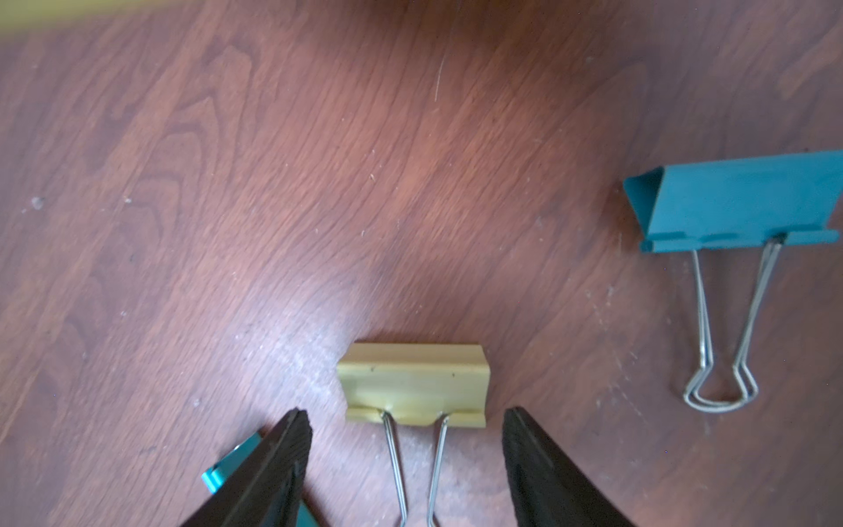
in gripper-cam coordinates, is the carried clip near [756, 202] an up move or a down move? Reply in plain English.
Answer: In the gripper's camera frame, the direction toward the carried clip near [756, 202] is up.
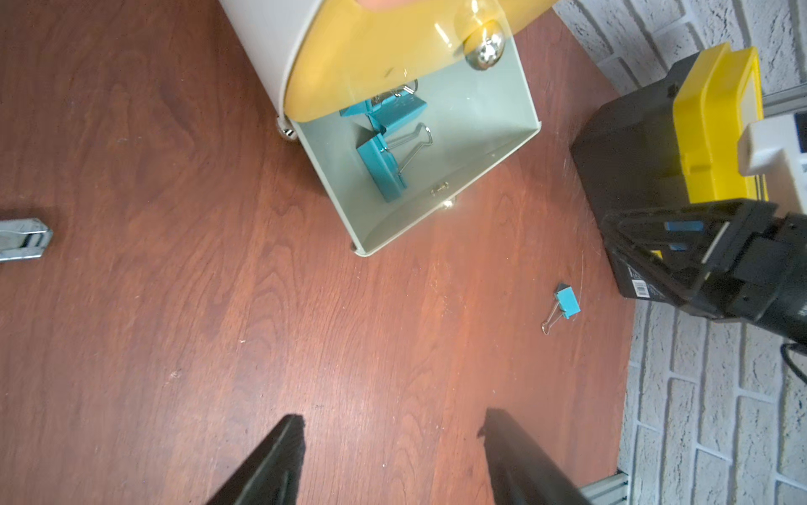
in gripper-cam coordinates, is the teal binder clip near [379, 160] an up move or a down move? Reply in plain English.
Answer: In the gripper's camera frame, the direction toward the teal binder clip near [379, 160] is up.
